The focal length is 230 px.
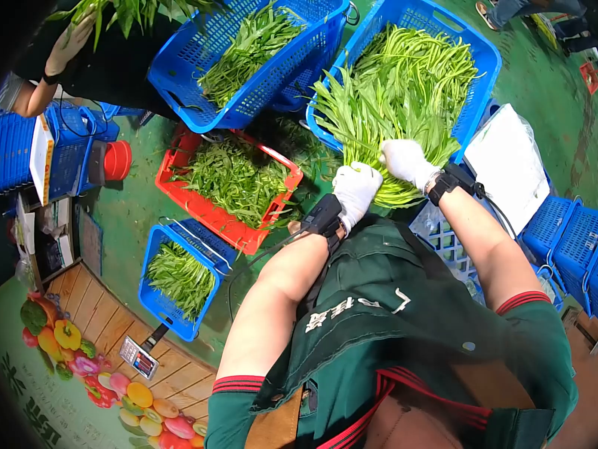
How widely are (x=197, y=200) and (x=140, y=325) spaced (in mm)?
1860

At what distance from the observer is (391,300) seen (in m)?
0.20

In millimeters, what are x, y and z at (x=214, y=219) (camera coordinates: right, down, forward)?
(-395, -24, 1023)

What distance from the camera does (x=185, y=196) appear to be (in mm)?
1027

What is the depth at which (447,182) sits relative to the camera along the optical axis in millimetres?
312

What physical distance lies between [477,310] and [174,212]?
5.249 feet

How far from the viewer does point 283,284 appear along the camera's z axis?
11.13 inches

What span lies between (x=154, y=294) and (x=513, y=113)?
2.24 meters

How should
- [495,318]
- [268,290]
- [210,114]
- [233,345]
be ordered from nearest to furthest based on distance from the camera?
[495,318] < [233,345] < [268,290] < [210,114]

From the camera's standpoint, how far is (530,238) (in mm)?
759

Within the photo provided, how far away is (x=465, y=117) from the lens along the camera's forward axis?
0.51m

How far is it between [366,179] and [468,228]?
20.8cm

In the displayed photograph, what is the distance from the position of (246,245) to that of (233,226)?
15.0cm

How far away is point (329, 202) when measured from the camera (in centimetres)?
33.7

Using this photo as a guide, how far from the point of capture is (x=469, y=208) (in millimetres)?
282

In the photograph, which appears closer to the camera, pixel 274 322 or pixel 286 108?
pixel 274 322

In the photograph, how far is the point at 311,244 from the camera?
33.5 centimetres

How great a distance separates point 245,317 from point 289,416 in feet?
0.42

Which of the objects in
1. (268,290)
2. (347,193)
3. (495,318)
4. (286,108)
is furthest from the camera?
(286,108)

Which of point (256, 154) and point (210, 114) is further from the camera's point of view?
point (256, 154)

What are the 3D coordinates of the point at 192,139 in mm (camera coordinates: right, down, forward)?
(-548, -430, 1029)

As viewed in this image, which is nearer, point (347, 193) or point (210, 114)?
point (347, 193)

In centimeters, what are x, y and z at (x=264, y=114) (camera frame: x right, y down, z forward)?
(-19.3, -57.6, 111.3)
